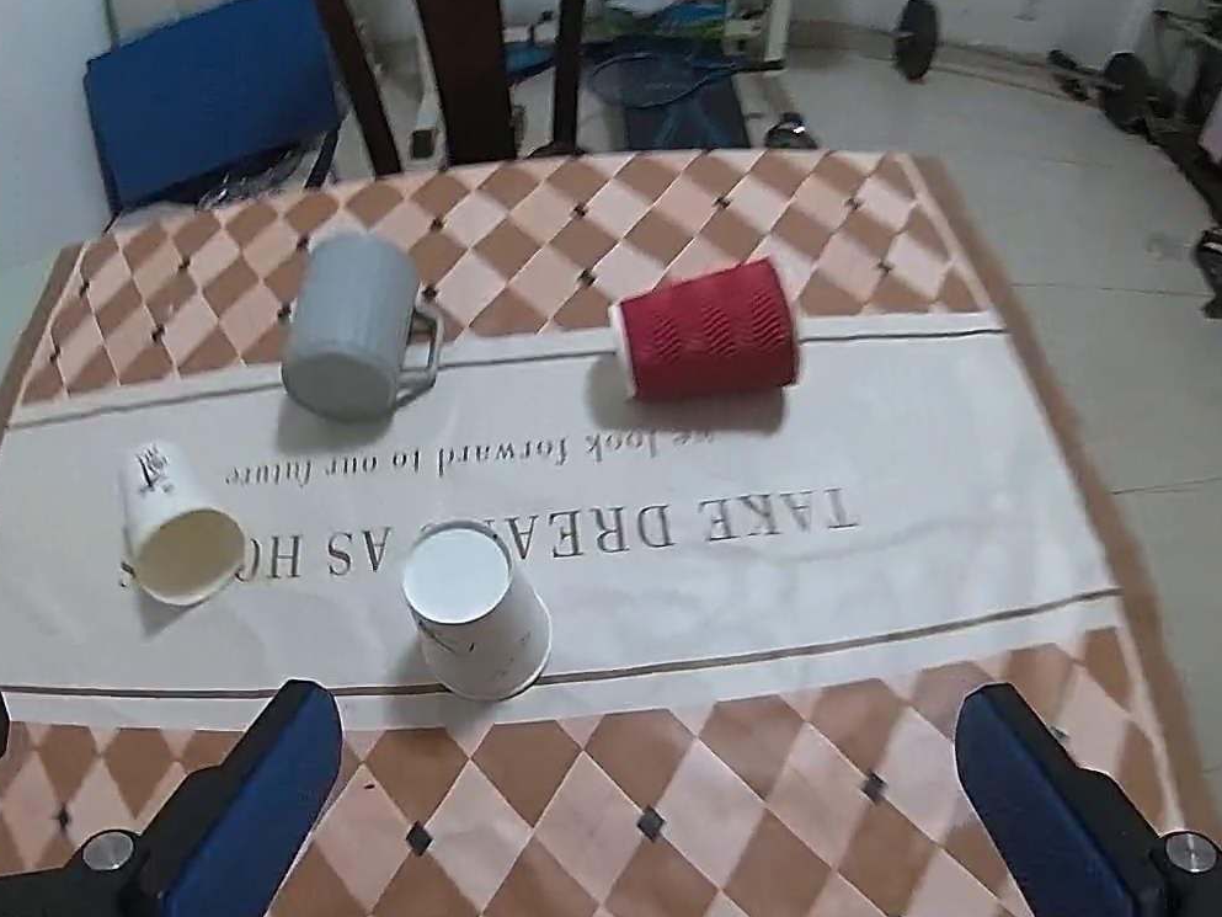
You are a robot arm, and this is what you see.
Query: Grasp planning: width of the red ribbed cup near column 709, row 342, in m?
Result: About 0.108 m across.
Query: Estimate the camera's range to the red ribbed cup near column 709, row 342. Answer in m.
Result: The red ribbed cup near column 709, row 342 sits about 0.448 m away.
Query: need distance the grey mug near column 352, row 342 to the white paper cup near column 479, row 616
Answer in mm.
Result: 203 mm or so.
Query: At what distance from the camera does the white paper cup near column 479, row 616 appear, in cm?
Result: Roughly 32.4 cm from the viewpoint.
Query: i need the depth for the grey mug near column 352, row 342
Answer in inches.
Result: Its depth is about 16.8 in.
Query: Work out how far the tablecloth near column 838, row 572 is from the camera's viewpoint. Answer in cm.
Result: Approximately 43.4 cm.
